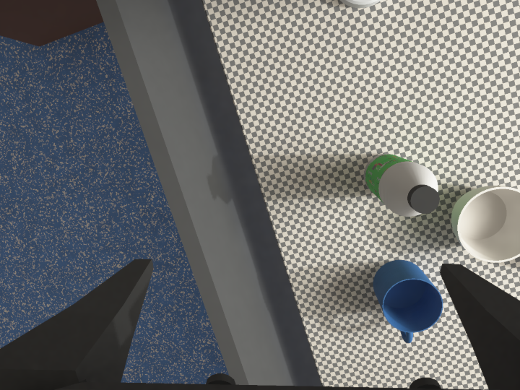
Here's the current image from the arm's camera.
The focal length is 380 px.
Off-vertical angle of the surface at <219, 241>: 0 degrees
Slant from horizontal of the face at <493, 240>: 69 degrees
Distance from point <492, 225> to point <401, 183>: 25.4 centimetres
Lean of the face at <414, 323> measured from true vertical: 0 degrees
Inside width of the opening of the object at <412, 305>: 8.2 centimetres
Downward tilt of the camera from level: 77 degrees
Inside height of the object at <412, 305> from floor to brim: 7.2 centimetres
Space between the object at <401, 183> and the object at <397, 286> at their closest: 10.8 centimetres
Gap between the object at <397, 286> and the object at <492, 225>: 6.7 centimetres
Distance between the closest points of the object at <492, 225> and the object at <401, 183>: 6.9 centimetres
